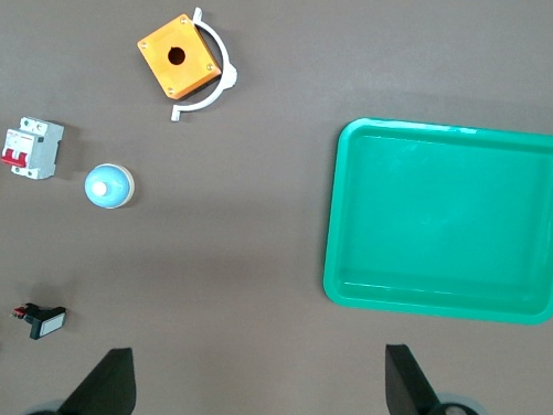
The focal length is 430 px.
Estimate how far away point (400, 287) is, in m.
0.622
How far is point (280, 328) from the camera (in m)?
0.639
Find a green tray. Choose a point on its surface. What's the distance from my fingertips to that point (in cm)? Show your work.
Where the fingertips would meet: pixel (260, 353), depth ≈ 16.4 cm
Green tray: pixel (450, 219), depth ≈ 60.5 cm
Forward = object depth − fingertip depth = 60.5 − 16.4 = 44.1 cm
Right of the fingertips ≈ 24.1 cm
Down from the fingertips ≈ -3.0 cm
Total distance = √(forward² + right² + down²) = √(44.1² + 24.1² + (-3.0)²) = 50.3 cm
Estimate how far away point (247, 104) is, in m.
0.593
